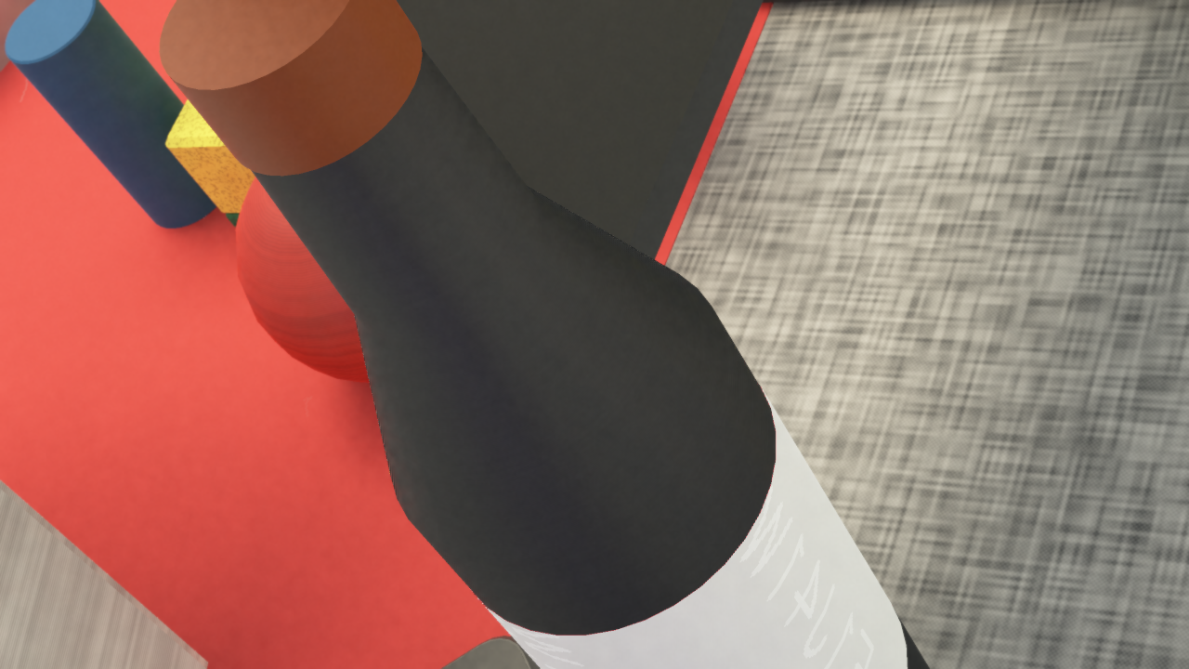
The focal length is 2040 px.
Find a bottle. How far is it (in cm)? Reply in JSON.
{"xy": [533, 367], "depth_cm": 29.6}
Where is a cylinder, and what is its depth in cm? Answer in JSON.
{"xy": [109, 101], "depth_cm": 58.7}
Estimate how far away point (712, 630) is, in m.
0.33
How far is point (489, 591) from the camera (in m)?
0.33
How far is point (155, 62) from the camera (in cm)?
68.6
